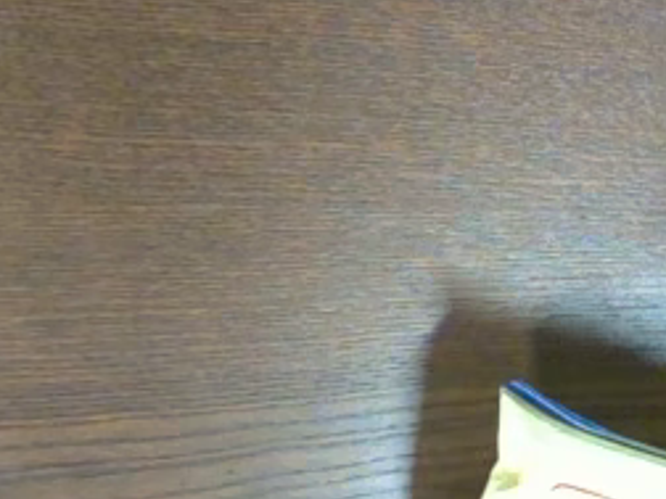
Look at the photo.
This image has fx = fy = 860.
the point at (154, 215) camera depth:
239 mm.
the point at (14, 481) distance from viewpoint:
253 mm.
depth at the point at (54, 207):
233 mm.
